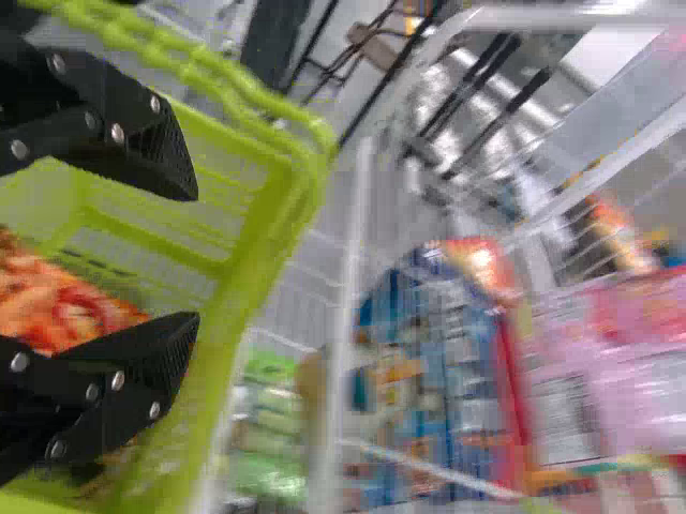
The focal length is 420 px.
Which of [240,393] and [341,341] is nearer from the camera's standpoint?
[341,341]

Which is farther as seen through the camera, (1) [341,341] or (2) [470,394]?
(2) [470,394]

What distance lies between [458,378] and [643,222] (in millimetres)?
1787

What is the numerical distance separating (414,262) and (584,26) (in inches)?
11.07

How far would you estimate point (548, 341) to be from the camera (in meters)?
0.305

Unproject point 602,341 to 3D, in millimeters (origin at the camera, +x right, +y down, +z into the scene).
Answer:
(172, 59, 282)

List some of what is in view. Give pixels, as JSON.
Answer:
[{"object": "orange snack bag", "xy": [70, 305]}]

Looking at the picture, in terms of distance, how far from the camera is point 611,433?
25.5cm

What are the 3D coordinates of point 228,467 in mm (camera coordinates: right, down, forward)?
(-188, 337, 662)

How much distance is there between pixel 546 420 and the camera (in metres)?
0.283

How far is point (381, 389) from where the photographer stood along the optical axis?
0.444 metres

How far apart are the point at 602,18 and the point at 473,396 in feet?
1.162

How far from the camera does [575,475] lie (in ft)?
0.877

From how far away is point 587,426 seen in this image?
264 millimetres

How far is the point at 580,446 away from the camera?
263 millimetres

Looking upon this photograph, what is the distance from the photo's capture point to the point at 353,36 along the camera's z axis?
225.1 centimetres

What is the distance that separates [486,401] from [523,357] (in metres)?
0.087

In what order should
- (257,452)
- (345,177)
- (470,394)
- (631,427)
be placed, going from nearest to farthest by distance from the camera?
(631,427)
(470,394)
(257,452)
(345,177)
